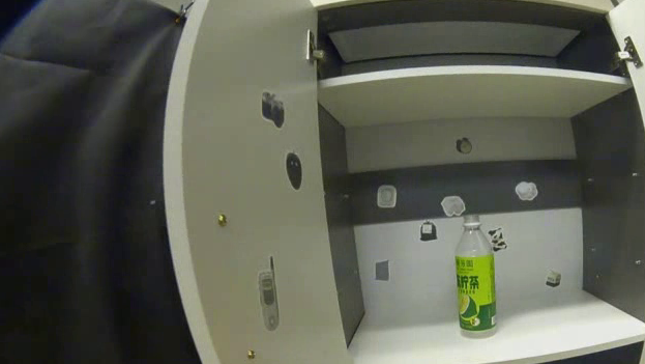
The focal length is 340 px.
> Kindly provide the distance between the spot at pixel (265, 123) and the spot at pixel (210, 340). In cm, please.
19.4 cm
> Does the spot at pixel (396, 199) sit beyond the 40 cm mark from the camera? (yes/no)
yes
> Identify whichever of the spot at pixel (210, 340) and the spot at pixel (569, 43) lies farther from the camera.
the spot at pixel (569, 43)
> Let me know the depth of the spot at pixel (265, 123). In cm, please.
28.0 cm
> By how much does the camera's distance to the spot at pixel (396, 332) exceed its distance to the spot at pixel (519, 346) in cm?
15.4 cm
